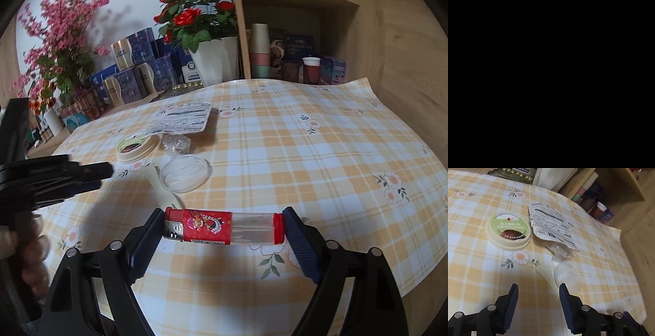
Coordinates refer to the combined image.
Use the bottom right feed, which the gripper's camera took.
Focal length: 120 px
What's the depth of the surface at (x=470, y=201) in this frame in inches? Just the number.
8
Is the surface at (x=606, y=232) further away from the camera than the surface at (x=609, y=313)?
yes
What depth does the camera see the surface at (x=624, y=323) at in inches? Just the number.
2
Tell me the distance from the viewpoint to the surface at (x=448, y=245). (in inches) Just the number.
5
